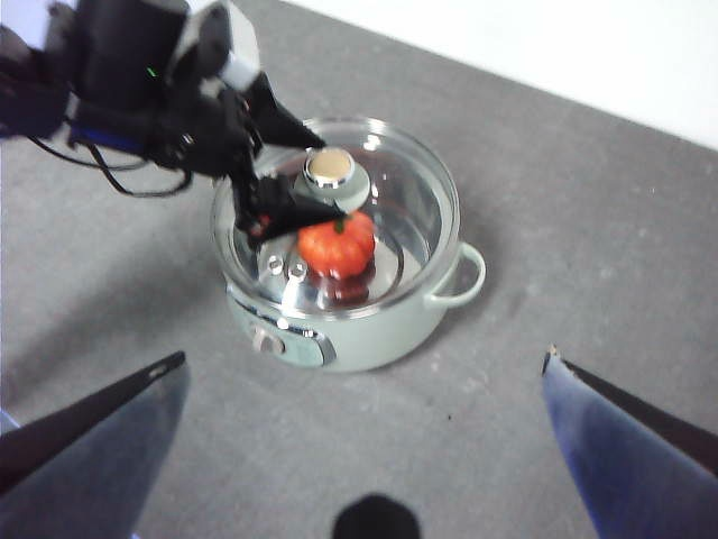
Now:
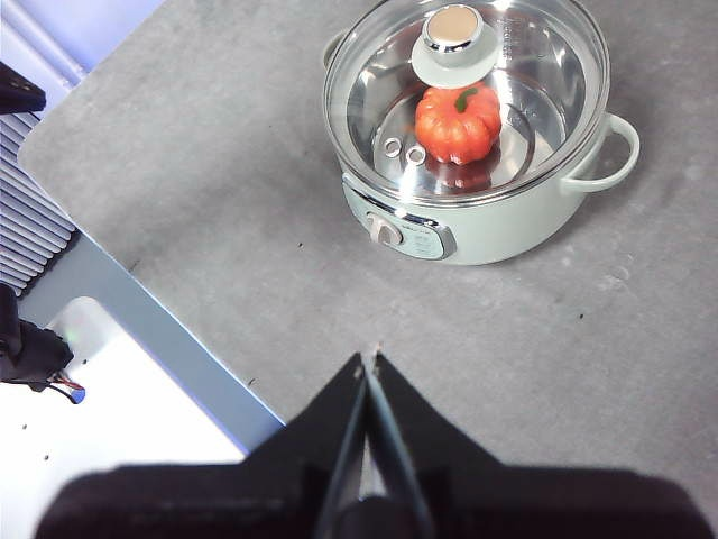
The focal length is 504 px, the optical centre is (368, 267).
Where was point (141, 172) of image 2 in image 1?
[6, 277]
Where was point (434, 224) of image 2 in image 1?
[315, 334]
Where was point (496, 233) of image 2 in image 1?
[371, 341]
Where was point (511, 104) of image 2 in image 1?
[383, 228]
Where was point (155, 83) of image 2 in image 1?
[31, 187]
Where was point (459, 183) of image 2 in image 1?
[338, 295]
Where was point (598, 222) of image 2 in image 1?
[459, 331]
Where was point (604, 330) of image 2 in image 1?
[469, 431]
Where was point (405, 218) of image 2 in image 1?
[287, 329]
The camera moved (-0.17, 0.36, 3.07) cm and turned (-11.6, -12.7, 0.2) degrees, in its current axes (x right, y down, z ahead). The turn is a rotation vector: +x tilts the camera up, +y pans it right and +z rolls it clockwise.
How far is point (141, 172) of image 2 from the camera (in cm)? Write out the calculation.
Same point in image 1: (6, 277)
Lens distortion: small
Corrected for the turn = (6, 277) rotated by (11.6, 12.7, -0.2) degrees = (150, 179)
Disparity in x = 150 - 141 = 9 px, too small to triangulate
Depth ~ 66.7 cm
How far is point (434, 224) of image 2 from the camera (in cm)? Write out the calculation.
Same point in image 1: (315, 334)
Lens distortion: small
Corrected for the turn = (315, 334) rotated by (11.6, 12.7, -0.2) degrees = (428, 231)
Disparity in y = 231 - 224 = 7 px, too small to triangulate
Depth ~ 41.7 cm
